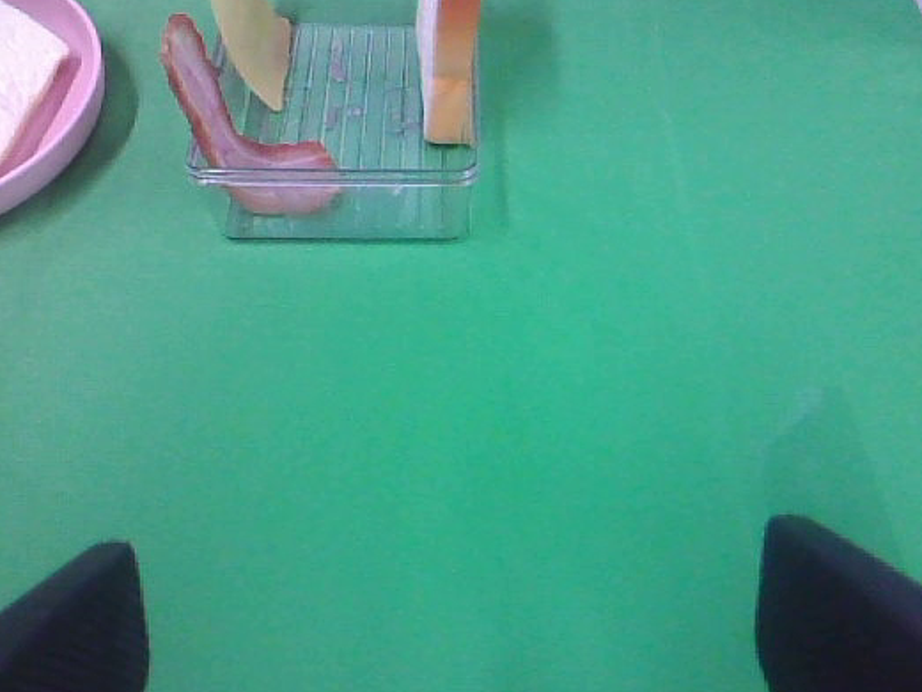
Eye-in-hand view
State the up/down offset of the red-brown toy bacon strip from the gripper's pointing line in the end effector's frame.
Up by 2.0 inches.
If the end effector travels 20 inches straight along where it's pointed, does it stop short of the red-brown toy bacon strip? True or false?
False.
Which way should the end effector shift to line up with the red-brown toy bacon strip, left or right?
Left.
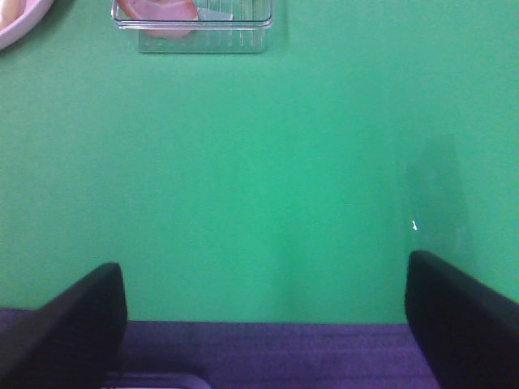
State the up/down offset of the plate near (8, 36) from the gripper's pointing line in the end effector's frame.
Up by 2.5 inches.
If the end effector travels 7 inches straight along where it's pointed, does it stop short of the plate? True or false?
True.
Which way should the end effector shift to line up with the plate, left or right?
Left.
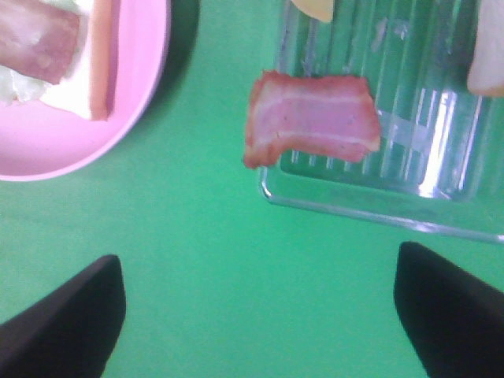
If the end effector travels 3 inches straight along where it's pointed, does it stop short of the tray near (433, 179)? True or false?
True.
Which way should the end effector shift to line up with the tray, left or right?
Right.
